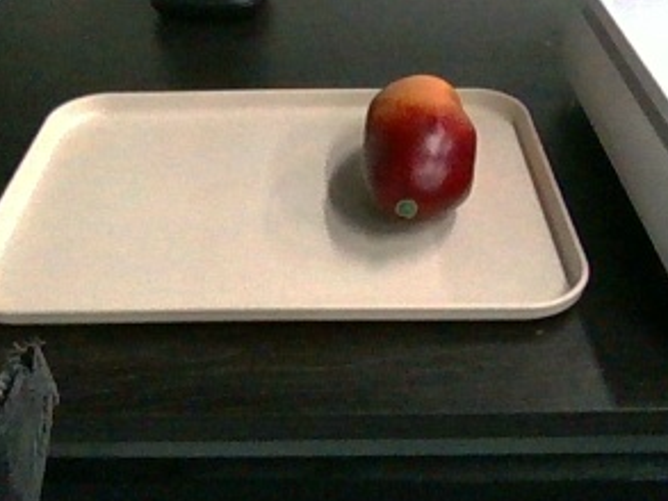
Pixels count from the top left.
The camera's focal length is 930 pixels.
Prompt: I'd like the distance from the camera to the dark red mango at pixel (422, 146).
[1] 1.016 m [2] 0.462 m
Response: 2

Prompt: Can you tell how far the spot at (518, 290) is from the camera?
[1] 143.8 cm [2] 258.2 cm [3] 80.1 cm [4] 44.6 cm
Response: 4

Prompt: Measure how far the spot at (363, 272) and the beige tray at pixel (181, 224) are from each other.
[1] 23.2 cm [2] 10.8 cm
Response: 2

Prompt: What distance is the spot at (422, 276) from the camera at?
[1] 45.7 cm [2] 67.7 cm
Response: 1

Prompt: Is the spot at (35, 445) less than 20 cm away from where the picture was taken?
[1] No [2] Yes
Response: 2

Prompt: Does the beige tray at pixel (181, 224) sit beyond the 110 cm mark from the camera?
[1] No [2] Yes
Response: 1

